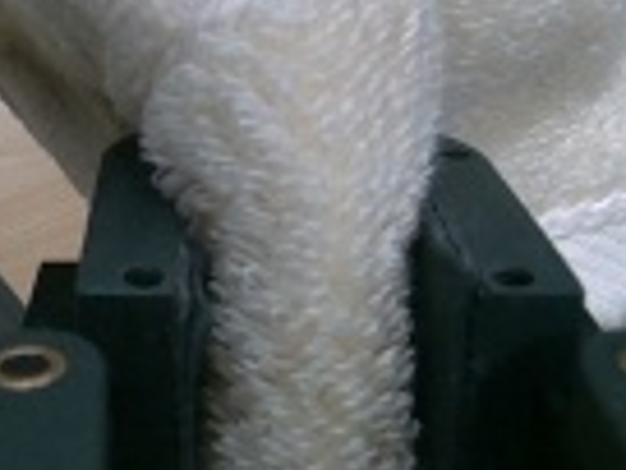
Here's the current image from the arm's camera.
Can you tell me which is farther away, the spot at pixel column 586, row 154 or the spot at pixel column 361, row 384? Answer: spot at pixel column 586, row 154
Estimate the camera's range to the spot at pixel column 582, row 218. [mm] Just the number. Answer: 123
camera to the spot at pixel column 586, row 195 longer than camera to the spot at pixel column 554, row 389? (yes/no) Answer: Yes
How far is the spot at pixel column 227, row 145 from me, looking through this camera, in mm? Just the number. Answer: 85
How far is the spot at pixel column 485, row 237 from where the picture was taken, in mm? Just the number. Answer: 85
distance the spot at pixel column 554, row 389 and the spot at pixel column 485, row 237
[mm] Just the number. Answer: 13
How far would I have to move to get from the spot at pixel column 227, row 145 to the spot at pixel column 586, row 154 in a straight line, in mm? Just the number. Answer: 56
